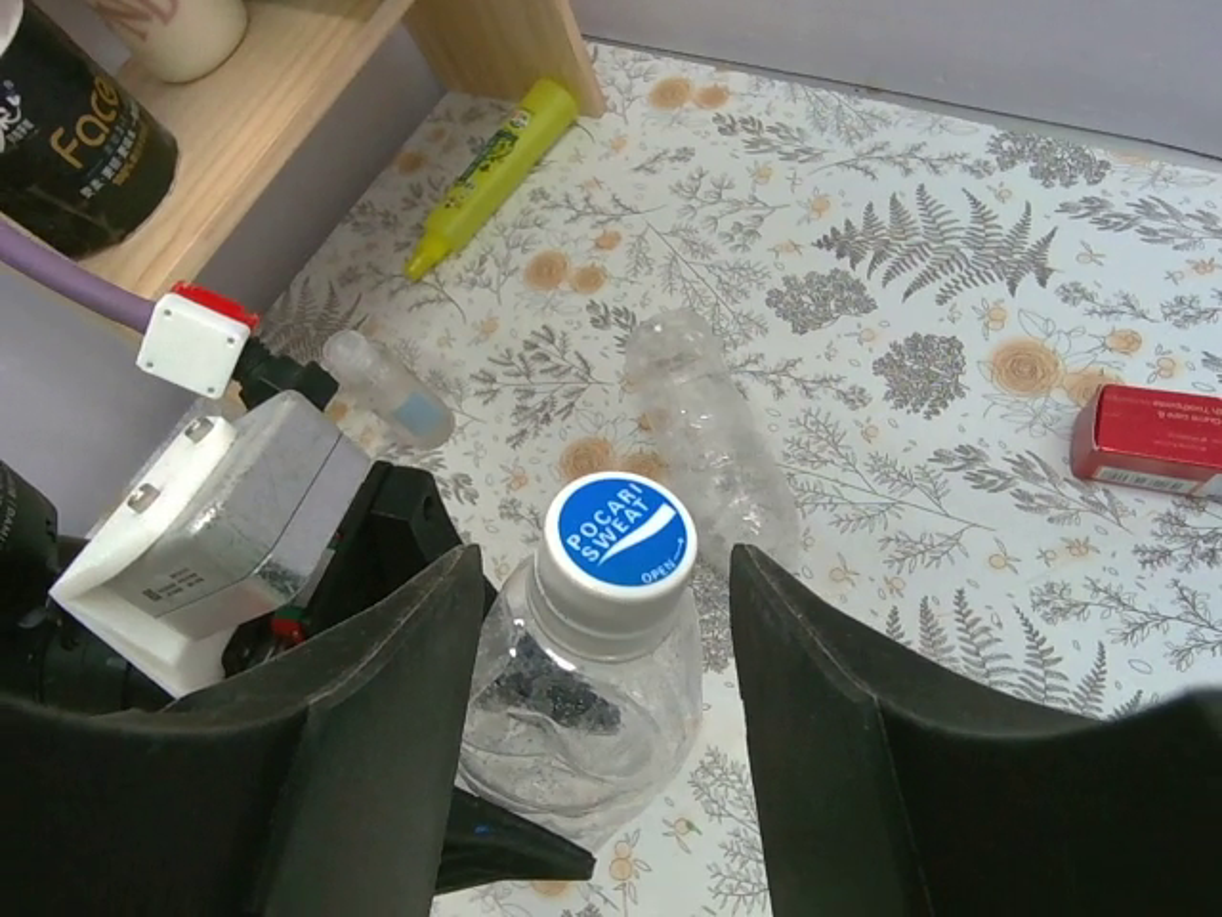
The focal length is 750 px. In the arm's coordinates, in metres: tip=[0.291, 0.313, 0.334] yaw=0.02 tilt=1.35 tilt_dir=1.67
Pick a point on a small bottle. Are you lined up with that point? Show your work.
Small bottle: at (583, 715)
Where the gripper would land if lowered vertically: (604, 563)
Error right in the picture ~ -0.016 m
Error up in the picture ~ -0.023 m
Picture right, in the arm's axes = (cos(yaw), sin(yaw)) = (cos(0.02), sin(0.02)) = (1.000, 0.020)
Picture up, in the arm's axes = (-sin(yaw), cos(yaw)) = (-0.020, 1.000)
Move = error right * picture right + error up * picture up = -0.016 * (1.000, 0.020) + (-0.023) * (-0.020, 1.000) = (-0.016, -0.023) m
Target = tip + move = (0.291, 0.313) + (-0.016, -0.023) = (0.275, 0.290) m
Length of the move = sqrt((-0.016)**2 + (-0.023)**2) = 0.028 m
Lined up (within 0.02 m)? 0.028 >= 0.02, so no
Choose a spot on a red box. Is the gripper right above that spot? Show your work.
Red box: at (1138, 438)
Where the gripper would land if lowered vertically: (604, 563)
Error right in the picture ~ 0.201 m
Error up in the picture ~ 0.137 m
Picture right, in the arm's axes = (cos(yaw), sin(yaw)) = (cos(0.02), sin(0.02)) = (1.000, 0.020)
Picture up, in the arm's axes = (-sin(yaw), cos(yaw)) = (-0.020, 1.000)
Move = error right * picture right + error up * picture up = 0.201 * (1.000, 0.020) + 0.137 * (-0.020, 1.000) = (0.198, 0.141) m
Target = tip + move = (0.291, 0.313) + (0.198, 0.141) = (0.489, 0.454) m
Length of the move = sqrt(0.198**2 + 0.141**2) = 0.243 m
Lined up (within 0.02 m)? 0.243 >= 0.02, so no
